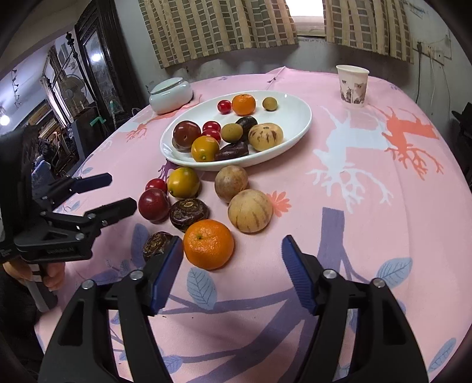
A gripper closing on the small tan fruit near (250, 210) needs an opening of about 4.0 cm.
